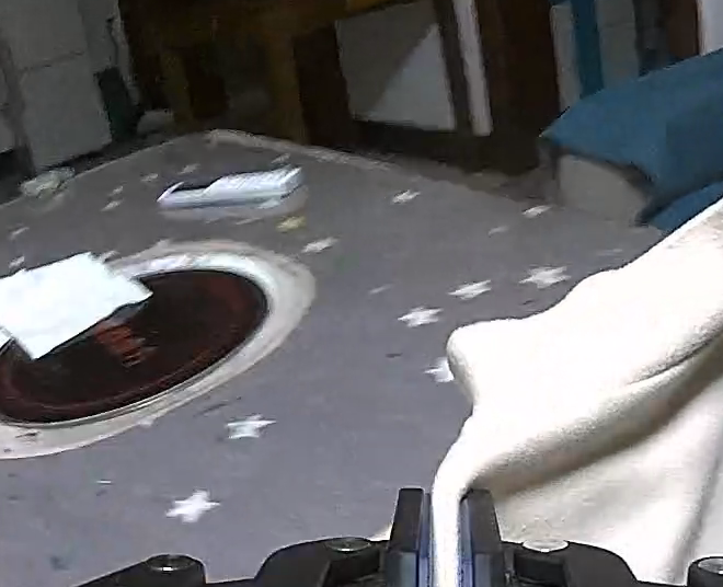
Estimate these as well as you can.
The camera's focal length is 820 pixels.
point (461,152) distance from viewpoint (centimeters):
300.1
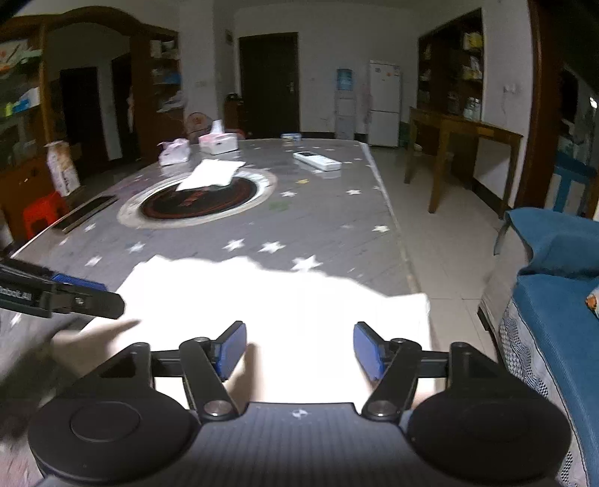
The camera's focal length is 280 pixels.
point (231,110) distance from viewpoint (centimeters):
390.9
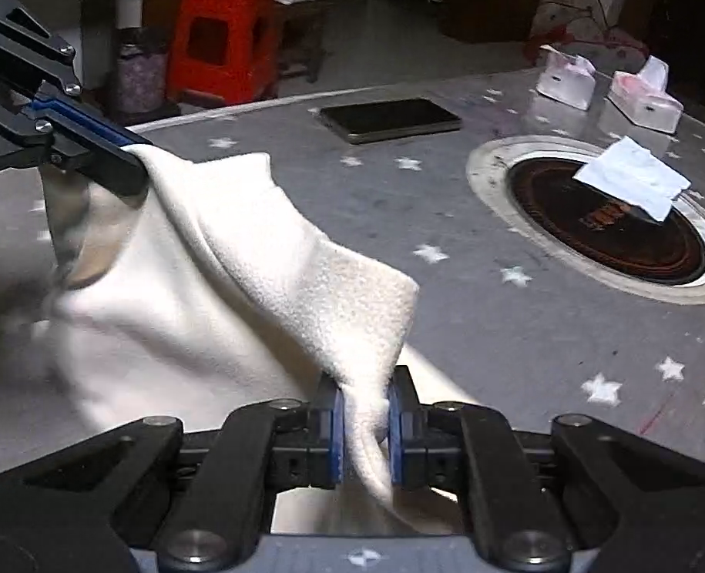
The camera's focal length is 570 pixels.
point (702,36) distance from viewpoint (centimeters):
375.9
